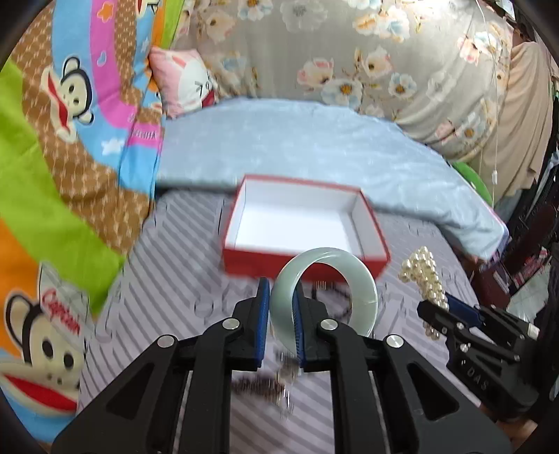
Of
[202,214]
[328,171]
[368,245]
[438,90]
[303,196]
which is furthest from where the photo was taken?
[438,90]

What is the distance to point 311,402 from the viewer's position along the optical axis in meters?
0.183

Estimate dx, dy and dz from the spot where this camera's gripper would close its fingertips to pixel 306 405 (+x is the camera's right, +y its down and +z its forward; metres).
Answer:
(0.031, 0.168, 0.049)

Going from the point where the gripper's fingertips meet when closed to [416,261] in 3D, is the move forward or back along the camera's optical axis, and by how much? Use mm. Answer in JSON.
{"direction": "forward", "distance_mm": 35}

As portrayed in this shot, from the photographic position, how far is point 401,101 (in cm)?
90.2

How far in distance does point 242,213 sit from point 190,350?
0.352 m

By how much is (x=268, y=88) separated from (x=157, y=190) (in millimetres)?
864

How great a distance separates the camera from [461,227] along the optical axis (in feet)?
1.494

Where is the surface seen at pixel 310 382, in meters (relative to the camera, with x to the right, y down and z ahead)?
(0.036, 0.182, 0.202)

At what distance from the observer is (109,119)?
0.374 meters

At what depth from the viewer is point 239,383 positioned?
7.55 inches

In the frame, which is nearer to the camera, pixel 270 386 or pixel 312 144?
pixel 270 386

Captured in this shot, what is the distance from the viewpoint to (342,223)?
1.368 feet

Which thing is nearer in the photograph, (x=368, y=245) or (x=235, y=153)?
(x=368, y=245)

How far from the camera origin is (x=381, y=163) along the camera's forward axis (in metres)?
0.610

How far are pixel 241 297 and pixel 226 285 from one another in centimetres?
2.8

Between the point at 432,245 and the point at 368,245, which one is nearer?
the point at 368,245

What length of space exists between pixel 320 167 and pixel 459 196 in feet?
1.863

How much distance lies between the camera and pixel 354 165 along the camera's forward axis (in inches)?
22.03

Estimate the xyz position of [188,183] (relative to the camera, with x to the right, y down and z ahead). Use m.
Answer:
(-0.194, -0.093, 0.422)

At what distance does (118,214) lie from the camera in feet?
1.195

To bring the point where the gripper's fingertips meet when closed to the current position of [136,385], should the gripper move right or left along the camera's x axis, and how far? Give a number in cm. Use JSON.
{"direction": "left", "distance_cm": 4.2}

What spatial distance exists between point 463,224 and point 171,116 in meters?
1.103

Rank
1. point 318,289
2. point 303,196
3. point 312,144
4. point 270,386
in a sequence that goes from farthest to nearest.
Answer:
1. point 312,144
2. point 303,196
3. point 318,289
4. point 270,386

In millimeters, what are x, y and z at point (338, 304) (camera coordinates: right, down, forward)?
(83, 110, 283)

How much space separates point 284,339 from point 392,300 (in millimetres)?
261

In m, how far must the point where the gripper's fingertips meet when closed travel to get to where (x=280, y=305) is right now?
0.024
